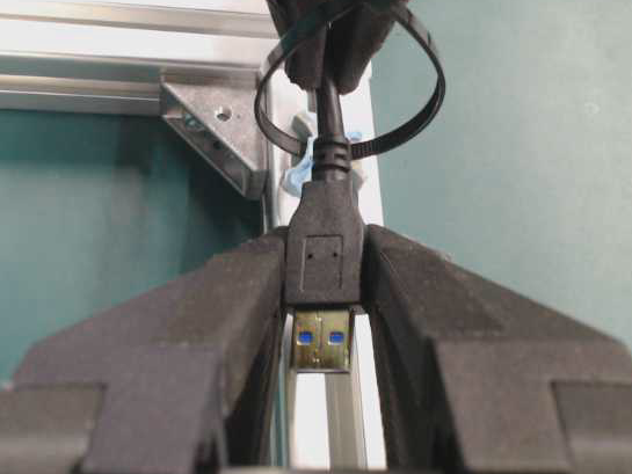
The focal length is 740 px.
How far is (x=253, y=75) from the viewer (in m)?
0.203

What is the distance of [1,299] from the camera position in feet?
0.633

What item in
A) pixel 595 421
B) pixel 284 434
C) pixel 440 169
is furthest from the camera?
pixel 440 169

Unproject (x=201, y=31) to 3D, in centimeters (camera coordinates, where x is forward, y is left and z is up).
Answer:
(20.5, 3.2, 5.7)

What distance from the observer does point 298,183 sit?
0.606 feet

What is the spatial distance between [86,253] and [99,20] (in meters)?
0.064

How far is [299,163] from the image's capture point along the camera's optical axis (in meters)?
0.185

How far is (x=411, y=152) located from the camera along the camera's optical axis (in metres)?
0.238

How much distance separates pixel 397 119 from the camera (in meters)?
0.242

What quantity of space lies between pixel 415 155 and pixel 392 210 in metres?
0.022

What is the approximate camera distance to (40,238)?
201 mm

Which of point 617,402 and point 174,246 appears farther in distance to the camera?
point 174,246

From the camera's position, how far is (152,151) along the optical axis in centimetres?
21.9

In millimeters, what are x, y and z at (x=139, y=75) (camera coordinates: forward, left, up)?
(202, 49, 45)

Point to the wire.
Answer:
(324, 250)

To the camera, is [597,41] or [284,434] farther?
[597,41]
